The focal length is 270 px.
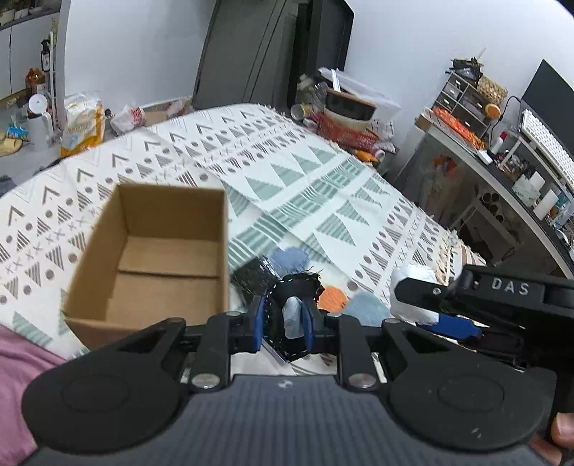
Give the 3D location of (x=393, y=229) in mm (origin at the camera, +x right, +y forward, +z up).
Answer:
(237, 546, 20)

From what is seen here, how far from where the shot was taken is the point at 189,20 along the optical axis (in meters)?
1.091

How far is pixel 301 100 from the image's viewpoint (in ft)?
2.889

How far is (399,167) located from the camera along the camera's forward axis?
0.804 m

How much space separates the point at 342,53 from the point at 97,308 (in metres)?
1.211

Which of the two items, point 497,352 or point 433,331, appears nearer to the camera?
point 497,352

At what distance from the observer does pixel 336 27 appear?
799 millimetres

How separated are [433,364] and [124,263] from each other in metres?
0.363

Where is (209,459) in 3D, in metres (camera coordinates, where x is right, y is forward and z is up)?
(-0.014, 0.035, -0.040)

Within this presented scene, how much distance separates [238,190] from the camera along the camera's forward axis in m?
0.459

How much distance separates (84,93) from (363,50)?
130.7cm

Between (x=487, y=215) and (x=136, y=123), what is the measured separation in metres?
1.696

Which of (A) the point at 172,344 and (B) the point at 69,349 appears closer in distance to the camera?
(A) the point at 172,344

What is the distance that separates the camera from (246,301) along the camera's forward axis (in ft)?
1.059

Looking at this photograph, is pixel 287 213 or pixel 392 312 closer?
pixel 392 312

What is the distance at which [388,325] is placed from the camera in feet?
0.298

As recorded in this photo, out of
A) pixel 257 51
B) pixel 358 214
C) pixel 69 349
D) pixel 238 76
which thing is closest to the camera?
pixel 69 349

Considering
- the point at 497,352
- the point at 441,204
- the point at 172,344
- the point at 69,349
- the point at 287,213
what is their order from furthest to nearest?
the point at 441,204
the point at 287,213
the point at 69,349
the point at 497,352
the point at 172,344

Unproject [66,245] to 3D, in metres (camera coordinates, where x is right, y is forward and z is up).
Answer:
(-0.329, 0.305, -0.010)

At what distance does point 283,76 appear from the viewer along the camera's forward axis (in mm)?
808

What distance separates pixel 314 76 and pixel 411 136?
15.87 inches

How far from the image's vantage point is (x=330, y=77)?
76.4 cm

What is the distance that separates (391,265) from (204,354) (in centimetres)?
46.9
